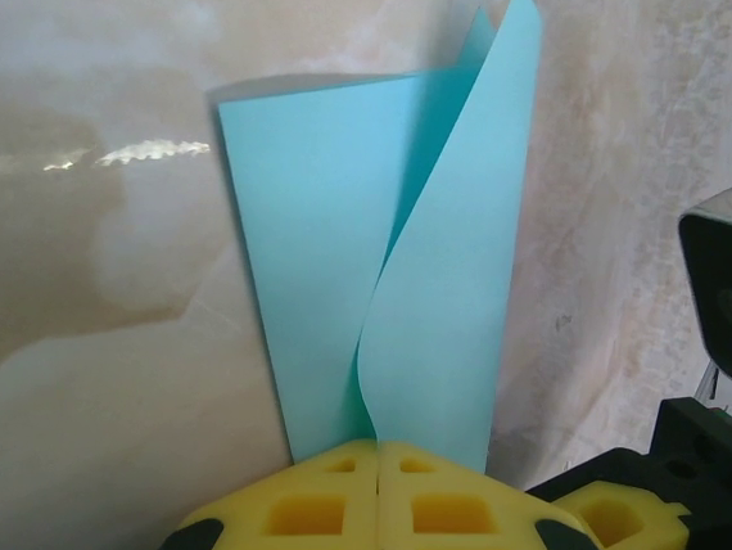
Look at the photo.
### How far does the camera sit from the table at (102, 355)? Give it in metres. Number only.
0.057

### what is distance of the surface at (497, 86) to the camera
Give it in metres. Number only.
0.098

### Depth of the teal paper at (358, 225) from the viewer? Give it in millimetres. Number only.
81

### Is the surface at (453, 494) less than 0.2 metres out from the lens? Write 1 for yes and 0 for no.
1

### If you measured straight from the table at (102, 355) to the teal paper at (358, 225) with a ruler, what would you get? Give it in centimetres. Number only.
4.1

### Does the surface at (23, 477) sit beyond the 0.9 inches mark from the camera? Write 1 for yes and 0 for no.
1

